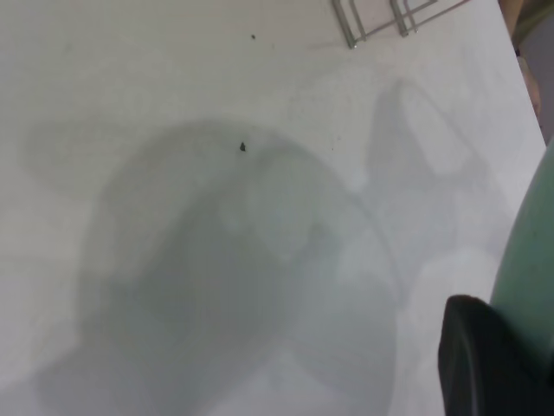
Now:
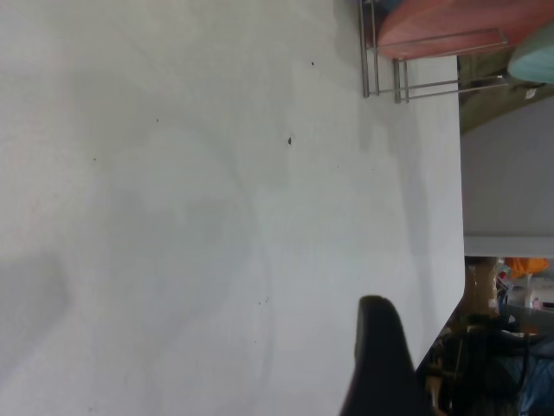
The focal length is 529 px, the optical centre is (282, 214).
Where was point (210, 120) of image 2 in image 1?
[99, 172]
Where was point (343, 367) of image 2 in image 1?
[411, 381]
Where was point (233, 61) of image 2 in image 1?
[115, 83]
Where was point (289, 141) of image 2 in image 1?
[242, 148]
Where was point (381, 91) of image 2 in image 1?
[372, 31]
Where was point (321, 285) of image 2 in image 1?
[348, 300]
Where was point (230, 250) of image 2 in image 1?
[186, 321]
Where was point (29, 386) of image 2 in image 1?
out of view
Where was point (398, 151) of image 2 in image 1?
[421, 92]
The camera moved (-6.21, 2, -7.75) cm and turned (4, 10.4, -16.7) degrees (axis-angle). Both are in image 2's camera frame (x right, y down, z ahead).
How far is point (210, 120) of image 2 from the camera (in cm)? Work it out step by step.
Same point in image 1: (99, 172)
Lens distortion: small
Corrected for the turn = (99, 172) rotated by (-4, -10.4, 16.7) degrees = (3, 137)
Shift in x = 3 − 210 = -207 px
Pixels from centre = 3 − 282 = -279 px
Depth = (focal length × move right − pixels from centre × move ahead) ÷ shift = (529 × (-6.21) − (-279) × (-7.75)) ÷ (-207) = (-3285.09 − 2162.25) ÷ (-207) = -5447.34 ÷ (-207) = 26.3 cm
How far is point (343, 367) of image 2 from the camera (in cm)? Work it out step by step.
Same point in image 1: (411, 381)
Lens distortion: small
Corrected for the turn = (411, 381) rotated by (-4, -10.4, 16.7) degrees = (257, 435)
Shift in x = 257 − 343 = -86 px
Pixels from centre = 257 − 282 = -25 px
Depth = (focal length × move right − pixels from centre × move ahead) ÷ shift = (529 × (-6.21) − (-25) × (-7.75)) ÷ (-86) = (-3285.09 − 193.75) ÷ (-86) = -3478.84 ÷ (-86) = 40.5 cm
